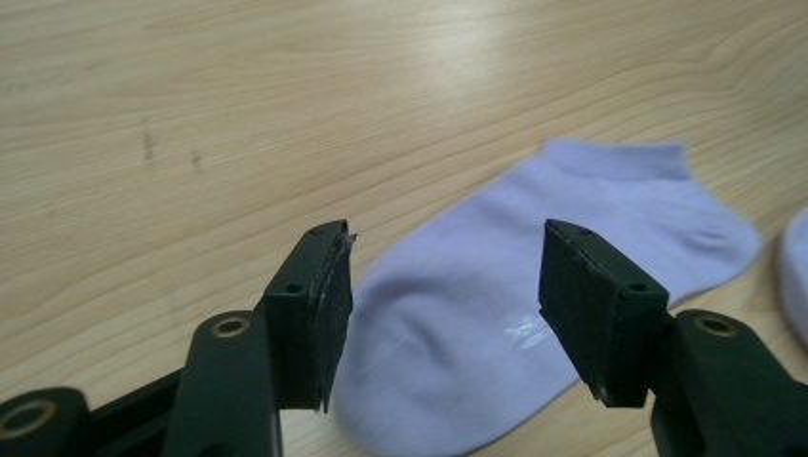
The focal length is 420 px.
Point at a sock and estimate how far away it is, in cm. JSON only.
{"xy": [456, 366], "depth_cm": 14.5}
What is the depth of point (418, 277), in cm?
15.4
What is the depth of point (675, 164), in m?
0.191
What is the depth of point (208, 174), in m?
0.193
